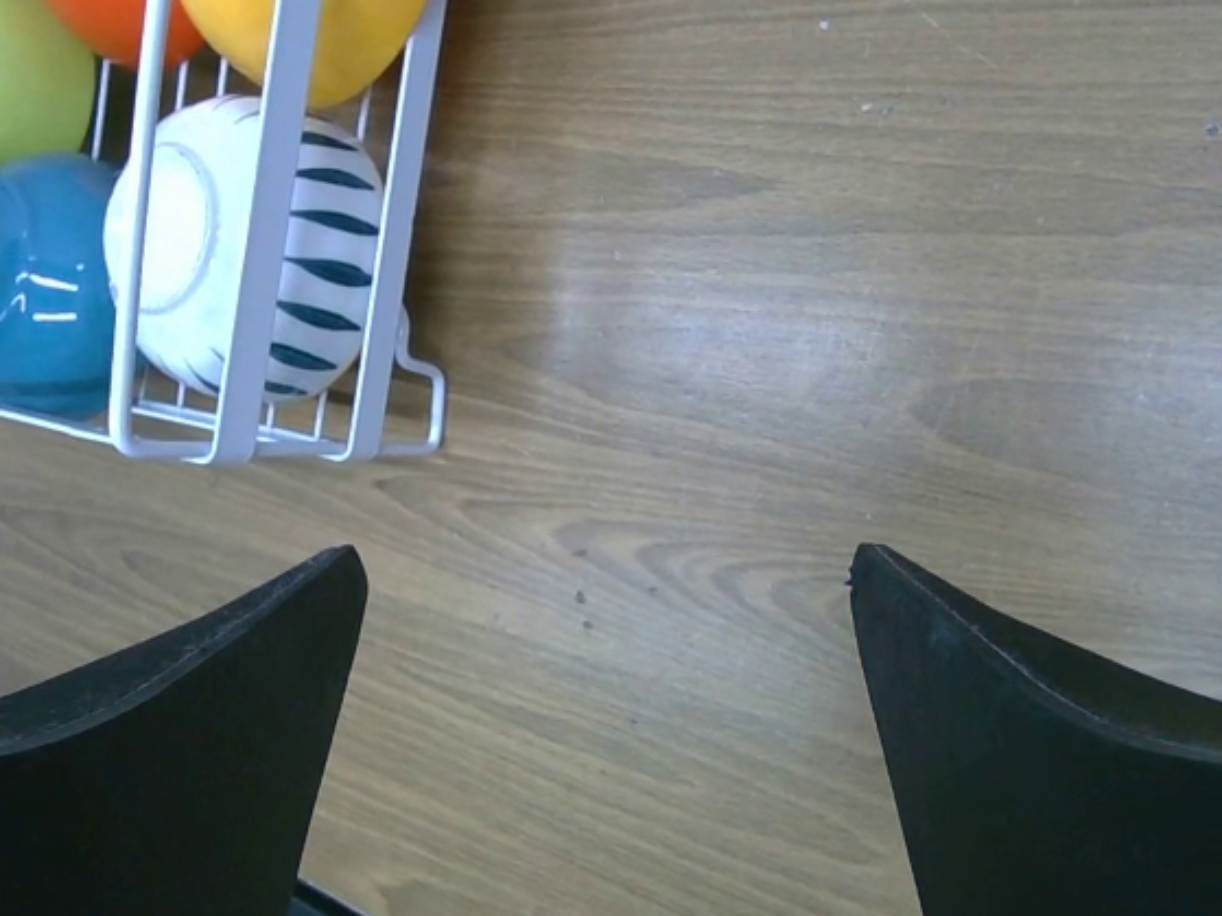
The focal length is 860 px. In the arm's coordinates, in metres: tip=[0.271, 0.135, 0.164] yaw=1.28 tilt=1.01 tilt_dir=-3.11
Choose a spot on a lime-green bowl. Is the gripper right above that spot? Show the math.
Lime-green bowl: at (12, 75)
Spot straight below the gripper: (821, 534)
Gap right in the image ≈ -0.316 m
Gap up in the image ≈ 0.192 m
Image right, in the arm's axes = (cos(yaw), sin(yaw)) = (cos(1.28), sin(1.28)) = (0.287, 0.958)
Image up, in the arm's axes = (-sin(yaw), cos(yaw)) = (-0.958, 0.287)
Move = gap right * image right + gap up * image up = -0.316 * (0.287, 0.958) + 0.192 * (-0.958, 0.287) = (-0.275, -0.248) m
Target = tip + move = (0.271, 0.135) + (-0.275, -0.248) = (-0.004, -0.113) m
Distance to move = sqrt((-0.275)^2 + (-0.248)^2) = 0.370 m
Lined up (within 0.02 m)? 0.370 >= 0.02, so no
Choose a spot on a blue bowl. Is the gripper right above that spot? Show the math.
Blue bowl: at (22, 294)
Spot straight below the gripper: (821, 534)
Gap right in the image ≈ -0.276 m
Gap up in the image ≈ 0.092 m
Image right, in the arm's axes = (cos(yaw), sin(yaw)) = (cos(1.28), sin(1.28)) = (0.287, 0.958)
Image up, in the arm's axes = (-sin(yaw), cos(yaw)) = (-0.958, 0.287)
Move = gap right * image right + gap up * image up = -0.276 * (0.287, 0.958) + 0.092 * (-0.958, 0.287) = (-0.167, -0.238) m
Target = tip + move = (0.271, 0.135) + (-0.167, -0.238) = (0.104, -0.103) m
Distance to move = sqrt((-0.167)^2 + (-0.238)^2) = 0.291 m
Lined up (within 0.02 m)? 0.291 >= 0.02, so no
